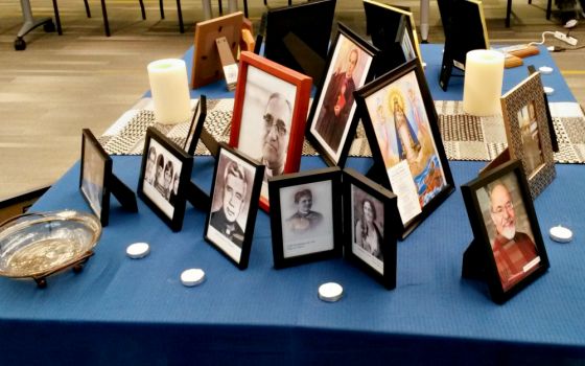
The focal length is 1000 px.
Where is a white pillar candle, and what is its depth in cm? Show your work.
Position in the image: (169, 91)
Opposite edges: (165, 59), (174, 122)
Apparent span = sqrt((174 - 165)^2 + (122 - 59)^2) = 64 px
True span ≈ 13.6 cm
Depth = focal length * true span / apparent span = 1000 * 13.6 / 64 = 212.5 cm
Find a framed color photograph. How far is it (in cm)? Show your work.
Position in the image: (406, 141)
Opposite edges: (390, 72), (421, 219)
Apparent span = sqrt((421 - 390)^2 + (219 - 72)^2) = 150 px
True span ≈ 24.9 cm
Depth = focal length * true span / apparent span = 1000 * 24.9 / 150 = 166.0 cm
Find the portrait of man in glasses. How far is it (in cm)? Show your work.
Position in the image: (509, 238)
Opposite edges: (496, 181), (519, 280)
Apparent span = sqrt((519 - 496)^2 + (280 - 181)^2) = 102 px
True span ≈ 15.3 cm
Depth = focal length * true span / apparent span = 1000 * 15.3 / 102 = 150.0 cm
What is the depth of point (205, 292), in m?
1.53
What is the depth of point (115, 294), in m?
1.53
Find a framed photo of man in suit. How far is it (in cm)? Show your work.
Position in the image: (234, 204)
Opposite edges: (231, 259), (236, 151)
Apparent span = sqrt((236 - 231)^2 + (259 - 151)^2) = 108 px
True span ≈ 17.4 cm
Depth = focal length * true span / apparent span = 1000 * 17.4 / 108 = 161.1 cm
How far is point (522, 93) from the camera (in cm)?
168.7
